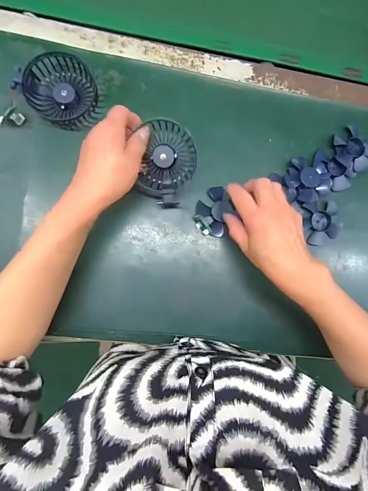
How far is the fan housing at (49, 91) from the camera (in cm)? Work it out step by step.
Edge pixels: (28, 61), (92, 123)
Actual size ≈ 11.9 cm
Size in pixels = √((92 - 28)² + (123 - 61)²) = 89 px
Focal length ≈ 280 px
Distance from the camera = focal length × actual size / size in pixels = 280 × 11.9 / 89 = 37.4 cm
